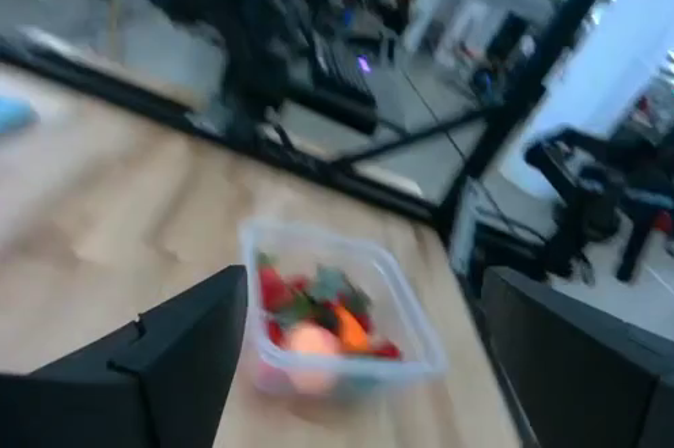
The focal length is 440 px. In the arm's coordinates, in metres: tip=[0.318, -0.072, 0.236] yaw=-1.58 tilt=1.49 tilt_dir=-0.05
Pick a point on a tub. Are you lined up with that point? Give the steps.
Tub: at (337, 315)
Where the gripper would land if lowered straight down: below the image
Offset right in the image ≈ 0.086 m
Offset up in the image ≈ 0.239 m
Image right, in the arm's axes = (cos(yaw), sin(yaw)) = (cos(-1.58), sin(-1.58)) = (-0.009, -1.000)
Image up, in the arm's axes = (-sin(yaw), cos(yaw)) = (1.000, -0.009)
Move = offset right × image right + offset up × image up = 0.086 × (-0.009, -1.000) + 0.239 × (1.000, -0.009) = (0.238, -0.088) m
New position = tip + move = (0.318, -0.072) + (0.238, -0.088) = (0.556, -0.160) m
Distance to move = √(0.238² + (-0.088)²) = 0.254 m
Lined up (within 0.02 m)? 0.254 ≥ 0.02, so no
